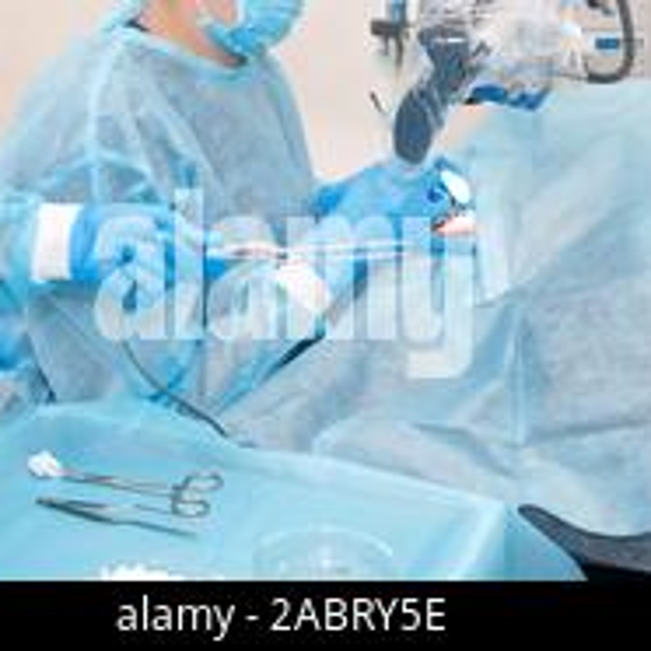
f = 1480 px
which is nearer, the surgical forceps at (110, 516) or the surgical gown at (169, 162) The surgical forceps.
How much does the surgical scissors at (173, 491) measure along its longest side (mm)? 157 mm.
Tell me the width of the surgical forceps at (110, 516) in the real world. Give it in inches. 0.6 in.
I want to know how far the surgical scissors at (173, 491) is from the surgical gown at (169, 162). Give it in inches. 24.0 in.
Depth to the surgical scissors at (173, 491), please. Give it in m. 1.269 m.
